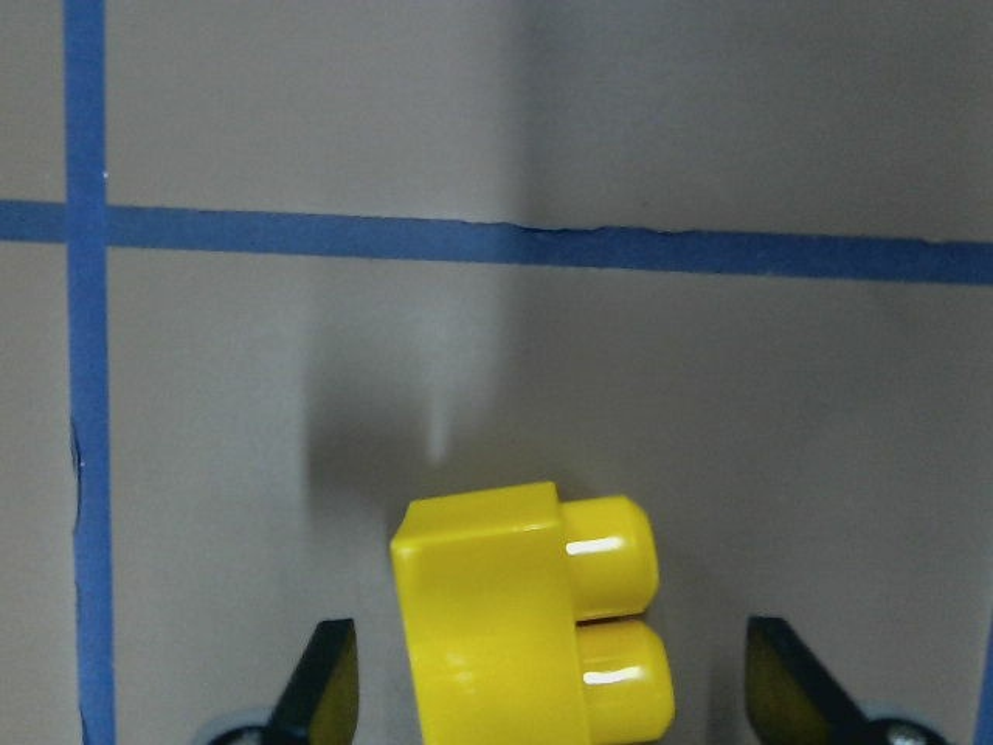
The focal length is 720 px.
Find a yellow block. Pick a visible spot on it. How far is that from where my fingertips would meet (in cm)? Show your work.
Where the fingertips would meet: at (556, 633), depth ~ 16.0 cm
Yellow block: at (501, 570), depth ~ 15.5 cm
Forward = object depth - fingertip depth = 15.5 - 16.0 = -0.5 cm
Right of the fingertips ~ -1.2 cm
Down from the fingertips ~ -1.6 cm
Total distance = sqrt(forward**2 + right**2 + down**2) = sqrt((-0.5)**2 + (-1.2)**2 + (-1.6)**2) = 2.1 cm
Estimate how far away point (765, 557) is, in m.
0.183
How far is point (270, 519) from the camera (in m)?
0.185
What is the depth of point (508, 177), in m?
0.172
